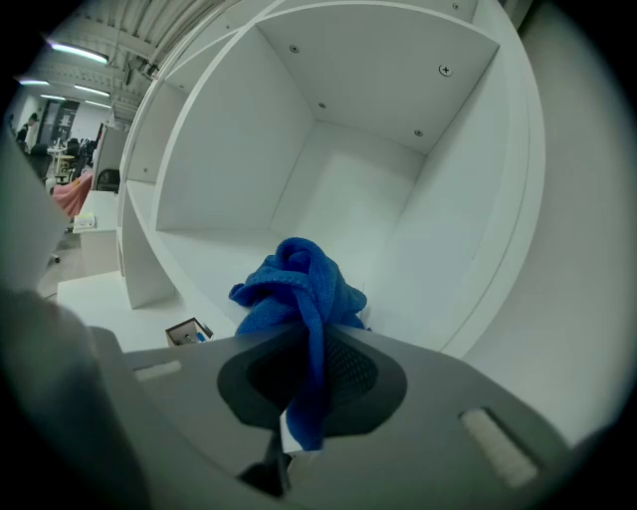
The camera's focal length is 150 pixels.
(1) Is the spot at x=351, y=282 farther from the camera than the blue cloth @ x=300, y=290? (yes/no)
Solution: yes
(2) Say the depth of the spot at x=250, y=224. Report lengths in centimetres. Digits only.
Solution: 29.7
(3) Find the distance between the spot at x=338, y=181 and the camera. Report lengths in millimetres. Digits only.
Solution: 296
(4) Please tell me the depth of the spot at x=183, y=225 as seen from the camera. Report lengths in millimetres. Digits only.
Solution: 167
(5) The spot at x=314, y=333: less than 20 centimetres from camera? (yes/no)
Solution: yes
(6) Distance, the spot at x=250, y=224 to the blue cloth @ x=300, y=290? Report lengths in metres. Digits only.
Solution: 0.248
